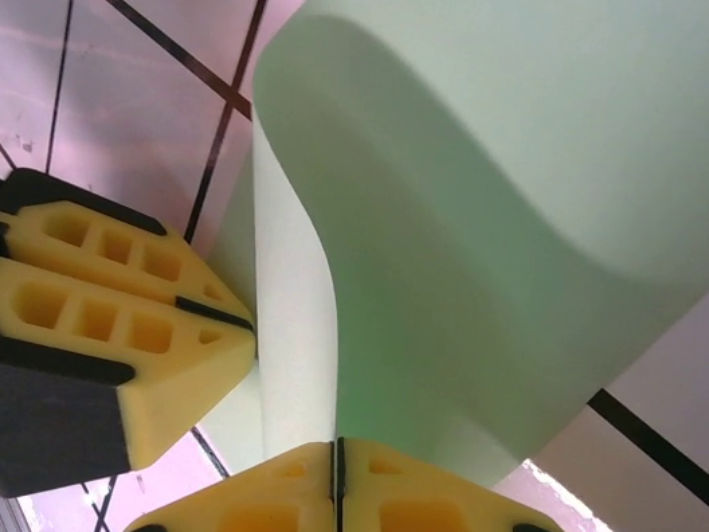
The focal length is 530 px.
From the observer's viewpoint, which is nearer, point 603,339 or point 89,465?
point 603,339

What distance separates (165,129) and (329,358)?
0.304 feet

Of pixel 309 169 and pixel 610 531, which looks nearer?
pixel 610 531

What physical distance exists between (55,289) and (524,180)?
96mm

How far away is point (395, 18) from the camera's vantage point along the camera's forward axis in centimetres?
10.4

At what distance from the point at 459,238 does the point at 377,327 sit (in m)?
0.028

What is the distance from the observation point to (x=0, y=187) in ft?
0.395

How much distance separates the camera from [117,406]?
106 millimetres

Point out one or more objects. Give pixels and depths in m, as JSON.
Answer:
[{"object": "paper", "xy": [502, 149], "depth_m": 0.094}]

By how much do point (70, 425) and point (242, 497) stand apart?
2.33 inches

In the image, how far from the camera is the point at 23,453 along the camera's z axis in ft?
0.368

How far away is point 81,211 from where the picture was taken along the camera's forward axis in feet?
0.423

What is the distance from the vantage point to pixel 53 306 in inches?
4.36

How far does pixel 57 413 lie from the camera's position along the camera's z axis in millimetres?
105

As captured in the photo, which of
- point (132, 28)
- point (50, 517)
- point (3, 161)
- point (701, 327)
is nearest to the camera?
point (701, 327)

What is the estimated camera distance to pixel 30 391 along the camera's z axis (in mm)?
99

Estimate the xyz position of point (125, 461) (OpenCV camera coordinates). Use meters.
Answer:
(-0.054, 0.046, 0.120)

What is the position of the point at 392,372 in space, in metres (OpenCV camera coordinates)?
(0.008, 0.023, 0.114)
